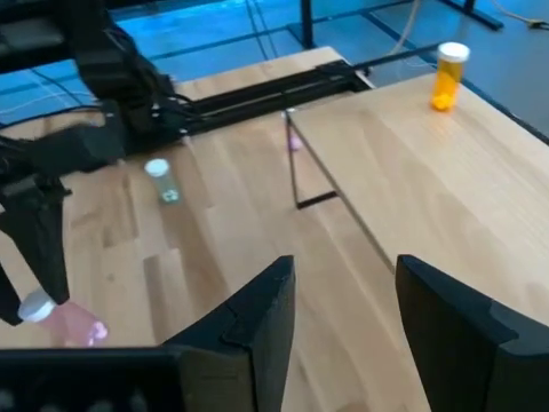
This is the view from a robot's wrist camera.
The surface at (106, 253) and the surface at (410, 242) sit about 38 cm from each other.
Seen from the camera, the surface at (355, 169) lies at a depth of 32 cm.
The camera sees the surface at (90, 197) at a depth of 56 cm.
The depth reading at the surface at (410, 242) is 26 cm.
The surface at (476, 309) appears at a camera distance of 7 cm.
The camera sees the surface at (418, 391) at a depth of 32 cm.
